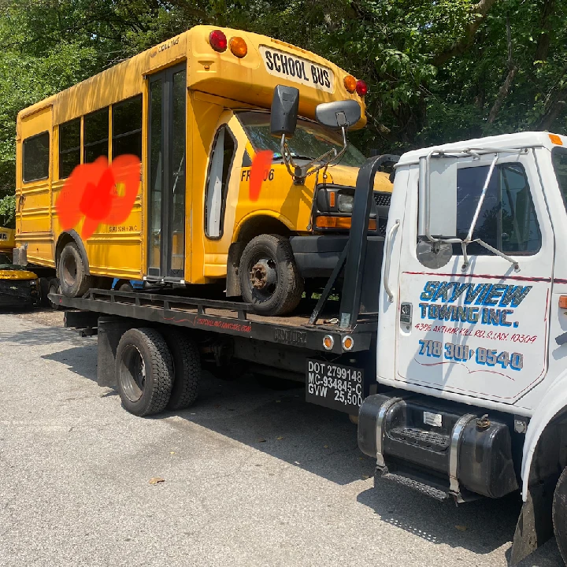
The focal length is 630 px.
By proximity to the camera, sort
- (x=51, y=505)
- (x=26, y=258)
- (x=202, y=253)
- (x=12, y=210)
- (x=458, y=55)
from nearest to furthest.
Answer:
1. (x=51, y=505)
2. (x=202, y=253)
3. (x=26, y=258)
4. (x=458, y=55)
5. (x=12, y=210)

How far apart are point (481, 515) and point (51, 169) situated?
254 inches

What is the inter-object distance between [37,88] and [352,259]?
1292cm

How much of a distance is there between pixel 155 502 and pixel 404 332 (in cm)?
200

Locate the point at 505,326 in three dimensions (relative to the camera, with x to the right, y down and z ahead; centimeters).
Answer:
(119, 23, 336)

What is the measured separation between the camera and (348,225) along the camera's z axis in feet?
15.6

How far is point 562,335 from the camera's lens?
3.13 meters

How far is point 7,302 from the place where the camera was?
591 inches

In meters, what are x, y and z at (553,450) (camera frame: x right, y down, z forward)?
(1.39, 0.86, 3.21)

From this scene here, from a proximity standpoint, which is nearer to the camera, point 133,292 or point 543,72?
point 133,292

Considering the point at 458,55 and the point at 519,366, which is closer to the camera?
the point at 519,366

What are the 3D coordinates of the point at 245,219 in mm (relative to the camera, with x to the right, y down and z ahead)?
(-317, -532, 5188)

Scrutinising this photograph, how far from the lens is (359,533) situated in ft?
12.3

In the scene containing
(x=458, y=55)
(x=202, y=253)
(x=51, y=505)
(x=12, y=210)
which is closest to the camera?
(x=51, y=505)

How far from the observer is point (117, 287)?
283 inches

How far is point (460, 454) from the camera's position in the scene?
337 centimetres

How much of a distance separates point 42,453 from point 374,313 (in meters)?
2.97

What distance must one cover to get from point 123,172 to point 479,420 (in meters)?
4.57

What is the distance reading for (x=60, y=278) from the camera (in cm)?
780

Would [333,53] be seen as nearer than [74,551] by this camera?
No

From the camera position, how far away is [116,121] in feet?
21.7

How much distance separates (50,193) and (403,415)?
19.4 feet

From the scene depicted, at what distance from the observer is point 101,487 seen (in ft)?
14.5
